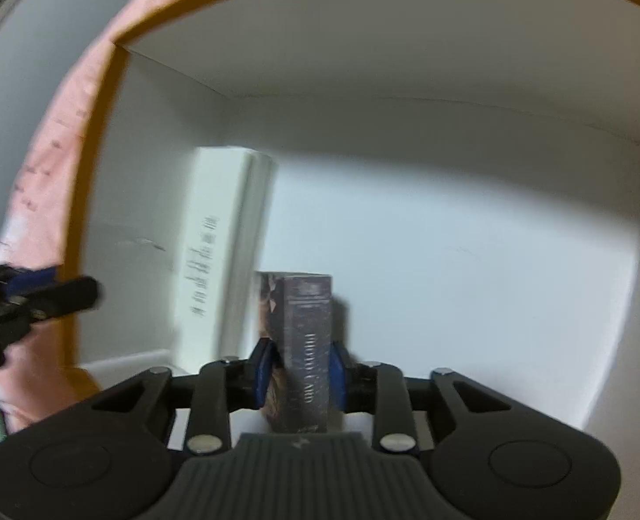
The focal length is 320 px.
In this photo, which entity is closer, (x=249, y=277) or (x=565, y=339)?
(x=565, y=339)

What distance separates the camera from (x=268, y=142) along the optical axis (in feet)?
0.68

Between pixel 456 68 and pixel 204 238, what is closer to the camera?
pixel 456 68

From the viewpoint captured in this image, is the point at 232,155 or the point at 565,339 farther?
the point at 232,155

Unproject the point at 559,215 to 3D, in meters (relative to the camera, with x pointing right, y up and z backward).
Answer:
(0.121, 0.024, -0.133)

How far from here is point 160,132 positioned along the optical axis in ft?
0.54

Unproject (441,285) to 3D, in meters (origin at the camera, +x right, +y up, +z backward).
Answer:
(0.060, -0.012, -0.155)

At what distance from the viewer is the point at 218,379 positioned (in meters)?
0.08

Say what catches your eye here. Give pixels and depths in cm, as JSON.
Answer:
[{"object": "orange box", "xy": [88, 204], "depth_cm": 13.7}, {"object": "small dark printed card box", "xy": [303, 344], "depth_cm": 12.4}]

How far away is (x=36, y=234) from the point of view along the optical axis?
0.32 metres

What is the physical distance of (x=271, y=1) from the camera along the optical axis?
106 mm

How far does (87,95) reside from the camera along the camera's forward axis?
0.36 meters

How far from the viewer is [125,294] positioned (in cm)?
16.6

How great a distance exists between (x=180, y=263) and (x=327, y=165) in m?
0.11

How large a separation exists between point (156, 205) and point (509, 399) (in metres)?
0.19

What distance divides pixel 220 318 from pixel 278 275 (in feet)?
0.26

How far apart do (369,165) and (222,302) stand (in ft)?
0.38

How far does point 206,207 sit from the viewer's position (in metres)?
0.20
